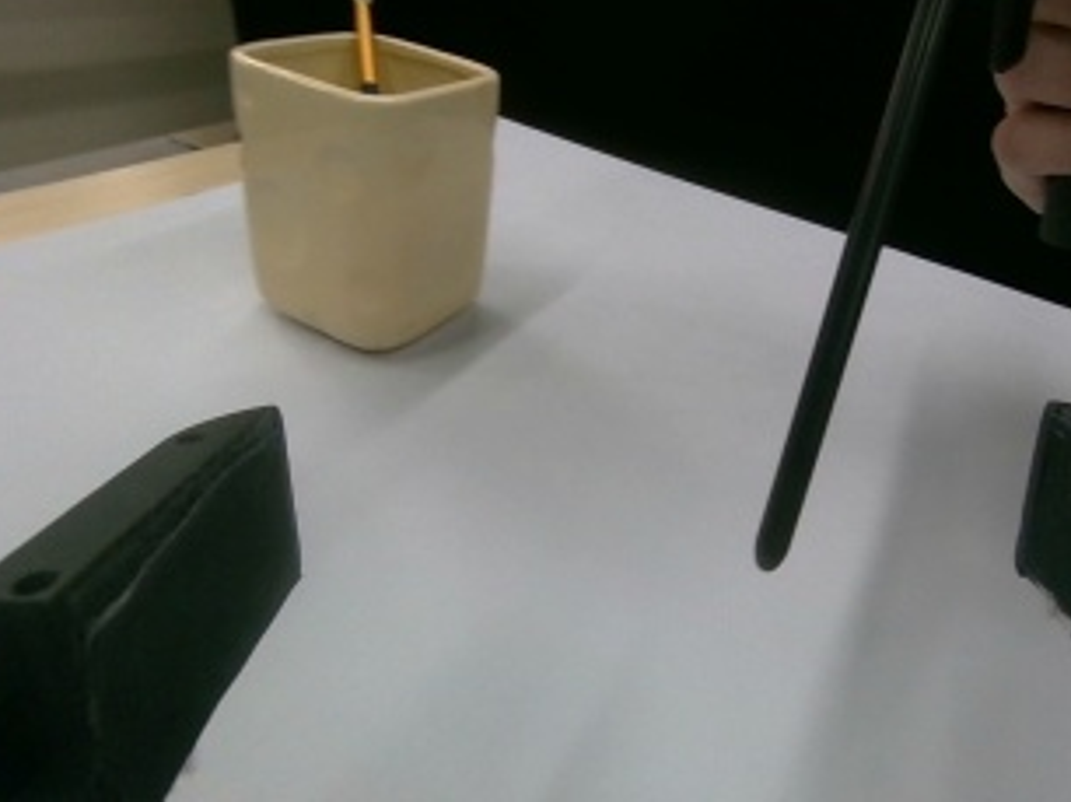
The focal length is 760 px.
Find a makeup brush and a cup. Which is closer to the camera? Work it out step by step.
Makeup brush: pixel (365, 71), depth: about 32.4 cm
Cup: pixel (365, 162), depth: about 27.1 cm
Compare the depths: 27.1 < 32.4
Answer: cup
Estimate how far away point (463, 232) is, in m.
0.322
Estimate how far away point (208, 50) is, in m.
1.549
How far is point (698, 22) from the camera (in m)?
0.869
